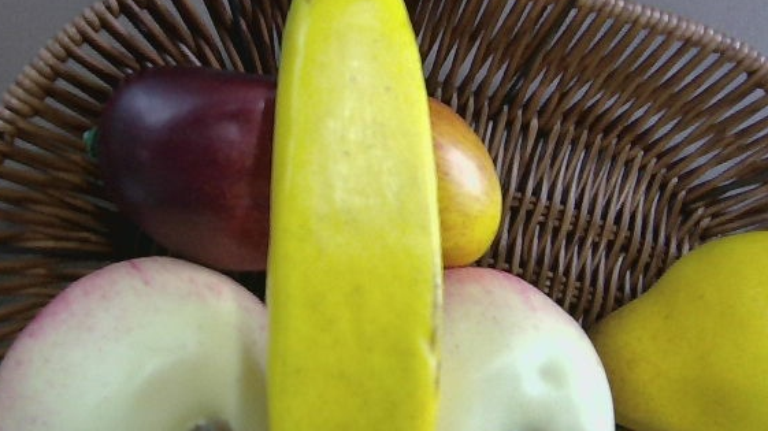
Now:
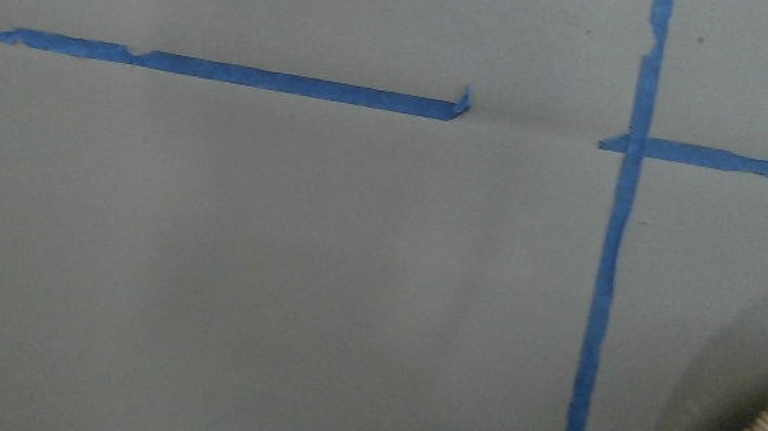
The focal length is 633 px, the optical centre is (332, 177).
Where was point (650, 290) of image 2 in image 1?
out of view
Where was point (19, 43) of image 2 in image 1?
out of view
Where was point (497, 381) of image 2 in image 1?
out of view
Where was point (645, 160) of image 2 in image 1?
out of view
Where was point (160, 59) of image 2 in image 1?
out of view
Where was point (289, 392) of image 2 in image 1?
out of view
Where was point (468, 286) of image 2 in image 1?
out of view
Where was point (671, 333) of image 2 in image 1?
out of view
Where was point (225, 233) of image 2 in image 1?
out of view
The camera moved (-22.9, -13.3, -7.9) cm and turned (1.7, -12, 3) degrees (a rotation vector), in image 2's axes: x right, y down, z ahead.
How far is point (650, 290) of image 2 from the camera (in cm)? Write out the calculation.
Same point in image 1: out of view, so can't triangulate
Depth by eye: about 31.6 cm
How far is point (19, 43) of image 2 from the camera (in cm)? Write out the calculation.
Same point in image 1: out of view, so can't triangulate
Depth by eye: about 34.8 cm
